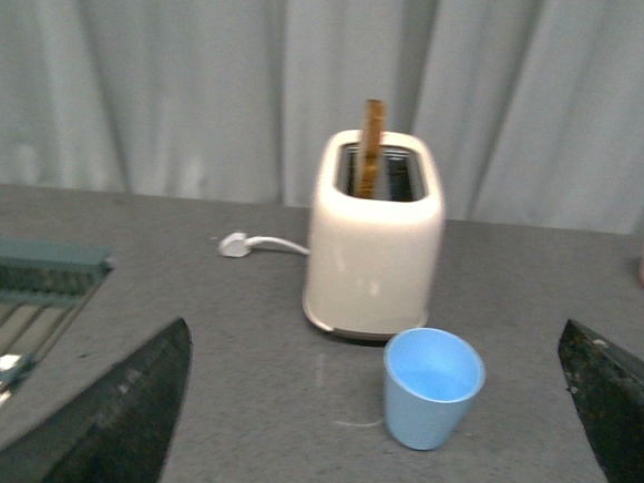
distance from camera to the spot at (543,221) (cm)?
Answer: 71.1
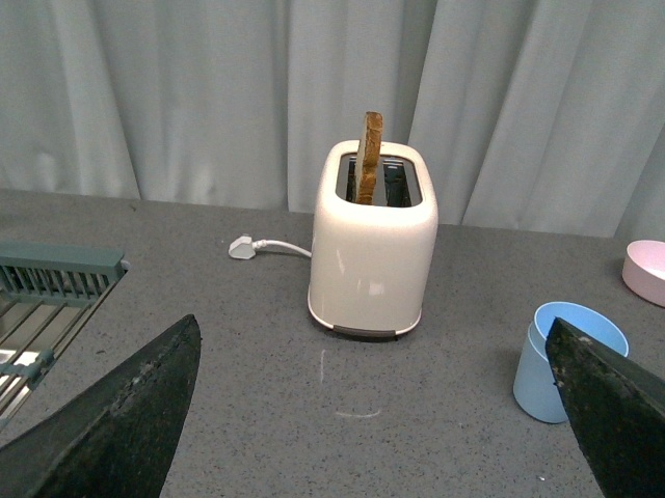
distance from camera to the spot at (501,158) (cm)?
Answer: 63.6
